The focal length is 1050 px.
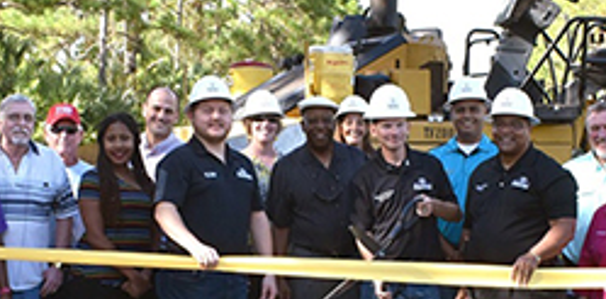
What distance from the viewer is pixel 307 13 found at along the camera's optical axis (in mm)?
37508

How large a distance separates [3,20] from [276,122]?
23.4m

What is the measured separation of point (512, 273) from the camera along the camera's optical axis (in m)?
4.91

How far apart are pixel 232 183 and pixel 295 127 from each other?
9.92 ft

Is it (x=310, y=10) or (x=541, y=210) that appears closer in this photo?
(x=541, y=210)

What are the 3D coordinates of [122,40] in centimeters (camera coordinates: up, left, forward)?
(367, 599, 3588)

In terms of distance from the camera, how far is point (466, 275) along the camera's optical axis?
16.4 feet

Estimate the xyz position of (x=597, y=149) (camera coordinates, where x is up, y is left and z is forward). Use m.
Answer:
(0.00, -1.67, 5.83)

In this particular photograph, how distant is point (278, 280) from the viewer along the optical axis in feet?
20.0

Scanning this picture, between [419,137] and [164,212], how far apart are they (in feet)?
12.0

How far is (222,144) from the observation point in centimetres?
555

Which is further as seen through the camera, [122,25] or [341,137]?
[122,25]

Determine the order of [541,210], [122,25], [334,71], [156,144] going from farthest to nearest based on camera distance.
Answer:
[122,25], [334,71], [156,144], [541,210]

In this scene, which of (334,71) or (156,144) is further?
(334,71)

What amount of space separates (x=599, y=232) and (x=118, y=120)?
105 inches

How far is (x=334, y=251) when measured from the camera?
5.79 m

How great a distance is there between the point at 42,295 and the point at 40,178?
2.17 feet

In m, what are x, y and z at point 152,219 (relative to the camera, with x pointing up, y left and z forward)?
(-0.39, 0.82, 5.83)

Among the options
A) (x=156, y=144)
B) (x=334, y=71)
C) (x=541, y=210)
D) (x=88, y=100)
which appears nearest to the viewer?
(x=541, y=210)

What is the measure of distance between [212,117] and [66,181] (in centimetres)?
111

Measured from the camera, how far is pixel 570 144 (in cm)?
882

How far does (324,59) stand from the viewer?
8.30 meters

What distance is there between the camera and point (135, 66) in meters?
30.8
